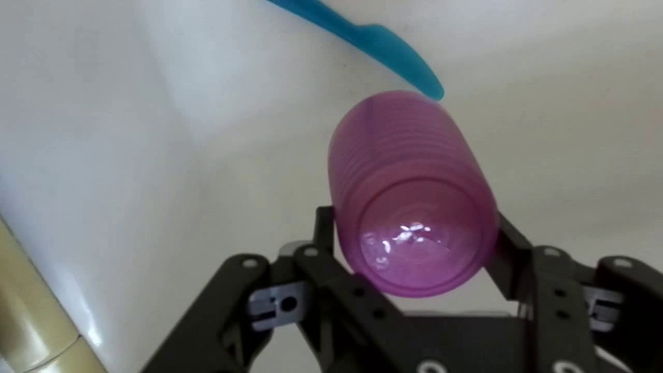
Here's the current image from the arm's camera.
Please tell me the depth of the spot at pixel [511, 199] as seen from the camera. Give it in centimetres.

33.7 centimetres.

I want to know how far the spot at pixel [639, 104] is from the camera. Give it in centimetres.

30.4 centimetres.

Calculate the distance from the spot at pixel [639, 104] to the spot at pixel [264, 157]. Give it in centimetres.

30.7 centimetres.

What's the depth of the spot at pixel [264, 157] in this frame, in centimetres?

32.5 centimetres.

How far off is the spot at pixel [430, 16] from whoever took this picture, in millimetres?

281 millimetres.

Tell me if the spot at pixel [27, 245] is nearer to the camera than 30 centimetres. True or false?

False.

